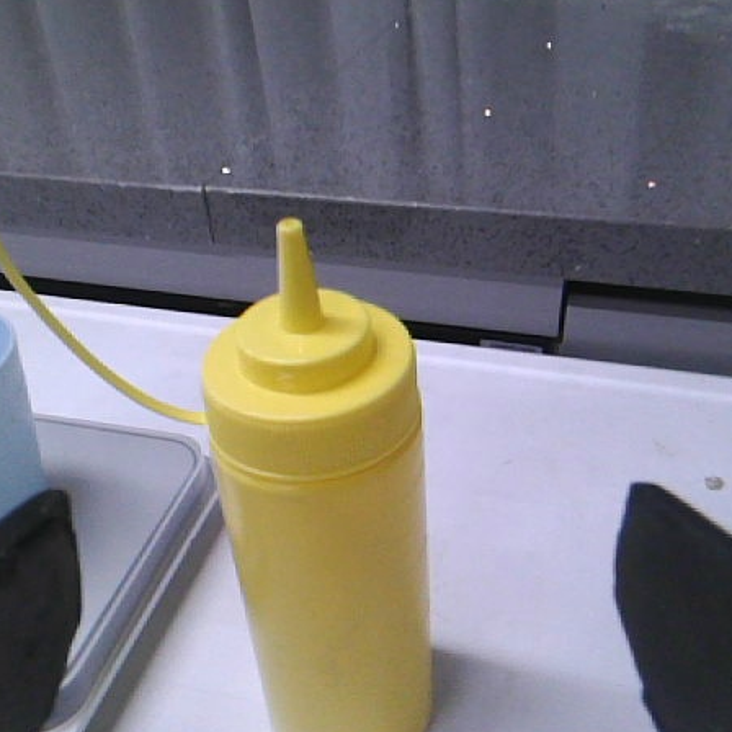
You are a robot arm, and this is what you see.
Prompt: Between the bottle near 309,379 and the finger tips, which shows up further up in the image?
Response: the bottle near 309,379

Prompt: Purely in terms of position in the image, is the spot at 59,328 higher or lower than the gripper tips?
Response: higher

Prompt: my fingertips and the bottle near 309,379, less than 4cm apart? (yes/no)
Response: no

